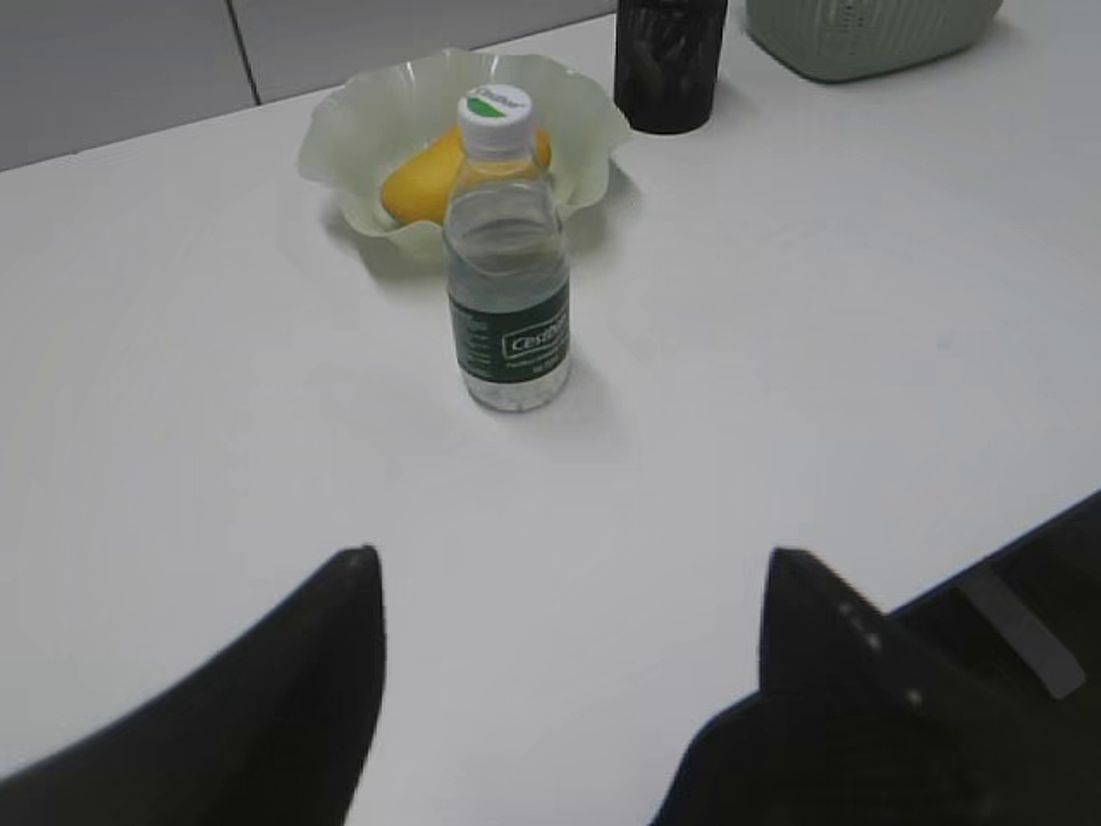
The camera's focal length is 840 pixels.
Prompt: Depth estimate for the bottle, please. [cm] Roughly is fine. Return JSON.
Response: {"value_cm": 37}

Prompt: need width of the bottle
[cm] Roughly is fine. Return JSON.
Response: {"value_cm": 5}

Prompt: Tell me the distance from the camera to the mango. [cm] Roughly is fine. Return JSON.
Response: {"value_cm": 53}

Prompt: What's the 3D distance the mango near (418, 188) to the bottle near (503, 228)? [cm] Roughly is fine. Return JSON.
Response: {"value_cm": 17}

